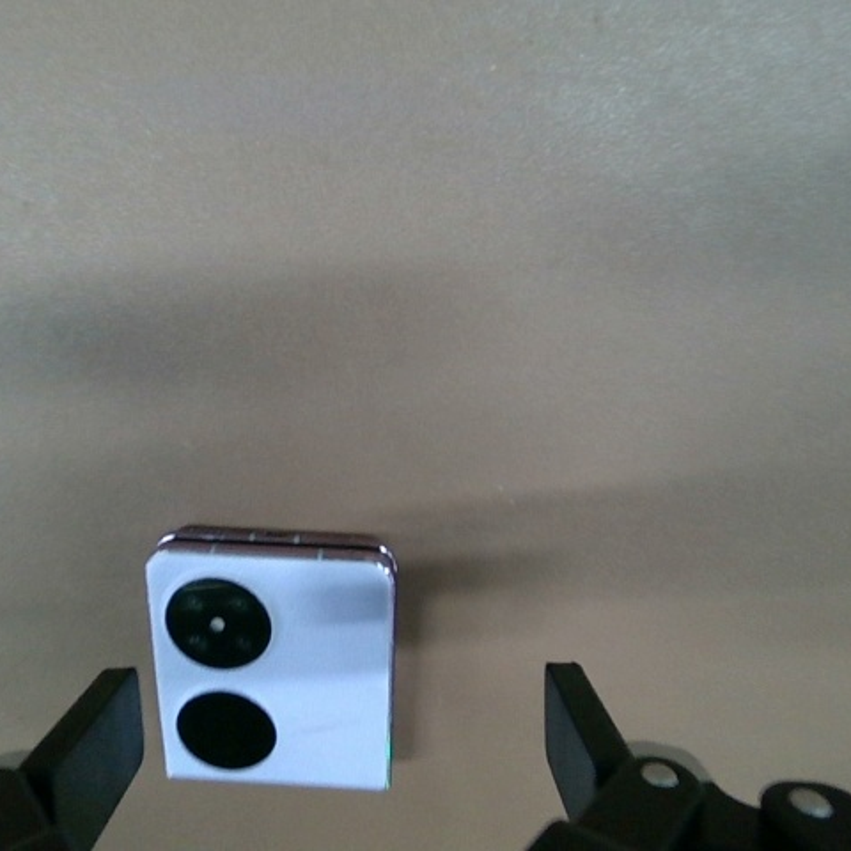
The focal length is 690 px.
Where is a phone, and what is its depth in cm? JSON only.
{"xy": [272, 621], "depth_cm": 19.9}
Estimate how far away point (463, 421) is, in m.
0.20
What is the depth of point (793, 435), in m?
0.19
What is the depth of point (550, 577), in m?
0.21
